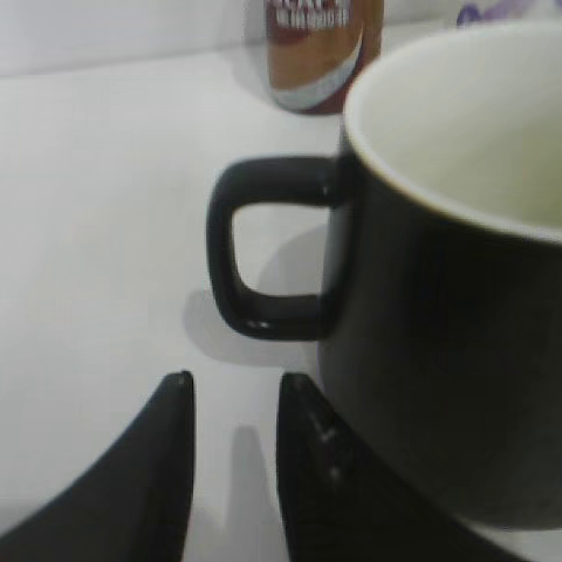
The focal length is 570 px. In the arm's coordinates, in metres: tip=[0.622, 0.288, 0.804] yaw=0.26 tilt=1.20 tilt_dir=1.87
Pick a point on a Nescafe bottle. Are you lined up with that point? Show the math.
Nescafe bottle: pixel (322, 41)
Where the gripper would land, going straight down: (245, 496)
Gap right in the picture ≈ 0.041 m
Gap up in the picture ≈ 0.194 m
Picture right, in the arm's axes = (cos(yaw), sin(yaw)) = (cos(0.26), sin(0.26)) = (0.966, 0.257)
Picture up, in the arm's axes = (-sin(yaw), cos(yaw)) = (-0.257, 0.966)
Move = gap right × picture right + gap up × picture up = 0.041 × (0.966, 0.257) + 0.194 × (-0.257, 0.966) = (-0.010, 0.198) m
New position = tip + move = (0.622, 0.288) + (-0.010, 0.198) = (0.612, 0.486) m
Length of the move = √((-0.010)² + 0.198²) = 0.198 m
Lined up (within 0.02 m)? 0.198 ≥ 0.02, so no
